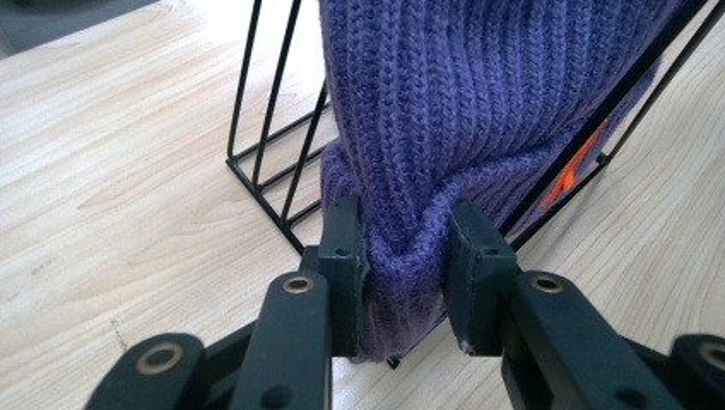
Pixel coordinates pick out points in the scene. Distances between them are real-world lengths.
Prompt: distance point column 64, row 282 and point column 647, row 316
Spell it out.
Response: Thirty-one centimetres.

Prompt: Can you estimate how far point column 144, row 151 is from point column 28, row 103? Spell it out.
Response: Eleven centimetres.

Prompt: I need the actual distance from point column 696, row 169 to point column 57, row 374, not the on-screen one. Spell it out.
Response: Thirty-eight centimetres.

Prompt: Camera distance of point column 64, row 282? Spell it out.
Response: Twenty centimetres.

Prompt: How far from the camera would you say point column 520, row 33 is? Spell it out.
Response: Eight centimetres.

Prompt: Of point column 28, row 103 and point column 647, row 316, which sits deeper in the scene?
Response: Point column 28, row 103.

Prompt: Please tell me the depth of point column 57, row 374 as seen from the camera. Spell it out.
Response: Seventeen centimetres.

Prompt: Please verify whether the lens is less than 60 centimetres from point column 144, row 151. (Y/N)
Response: Y.

